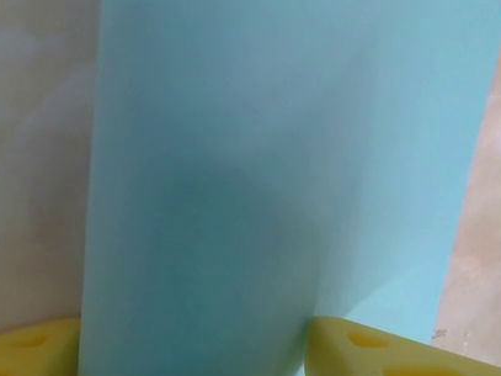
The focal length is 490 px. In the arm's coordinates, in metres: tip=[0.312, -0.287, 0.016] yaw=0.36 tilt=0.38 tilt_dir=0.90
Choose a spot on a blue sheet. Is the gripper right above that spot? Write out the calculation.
Blue sheet: pixel (305, 11)
Where the gripper would land: (199, 337)
Gap right in the image ≈ 0.018 m
Gap up in the image ≈ 0.061 m
Image right, in the arm's axes = (cos(yaw), sin(yaw)) = (cos(0.36), sin(0.36)) = (0.936, 0.352)
Image up, in the arm's axes = (-sin(yaw), cos(yaw)) = (-0.352, 0.936)
Move = gap right · image right + gap up · image up = 0.018 · (0.936, 0.352) + 0.061 · (-0.352, 0.936) = (-0.005, 0.063) m
Goal = tip + move = (0.312, -0.287) + (-0.005, 0.063) = (0.307, -0.224) m
Length of the move = √((-0.005)² + 0.063²) = 0.063 m
Lined up (within 0.02 m)? 0.063 ≥ 0.02, so no
